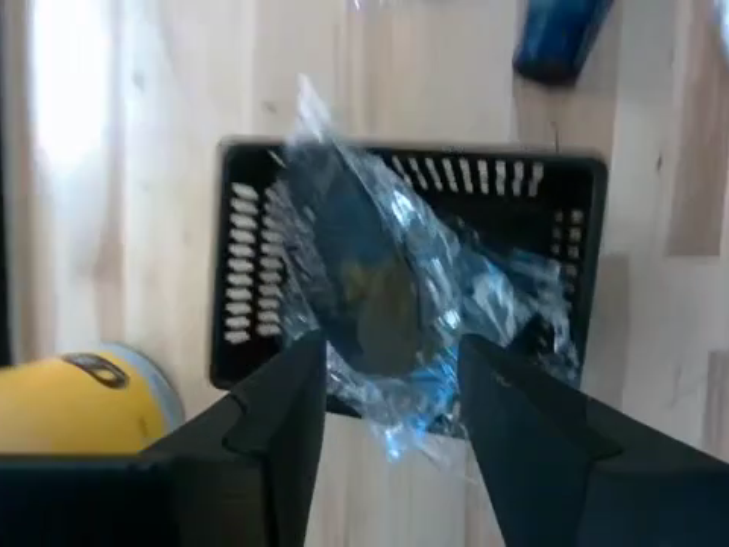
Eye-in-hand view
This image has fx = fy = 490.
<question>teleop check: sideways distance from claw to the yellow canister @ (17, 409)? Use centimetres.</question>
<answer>Left 16.2 centimetres</answer>
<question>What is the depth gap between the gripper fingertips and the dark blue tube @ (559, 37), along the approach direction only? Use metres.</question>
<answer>~0.119 metres</answer>
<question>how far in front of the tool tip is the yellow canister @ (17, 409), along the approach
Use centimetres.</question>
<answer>~9.3 centimetres</answer>
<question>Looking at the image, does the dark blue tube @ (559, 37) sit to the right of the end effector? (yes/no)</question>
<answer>Yes</answer>
